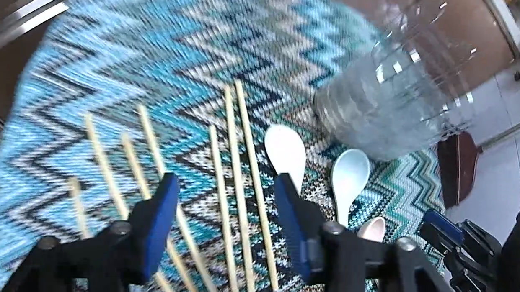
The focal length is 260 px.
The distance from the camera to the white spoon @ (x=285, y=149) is 23.3 cm.
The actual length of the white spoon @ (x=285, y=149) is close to 6.5 cm.
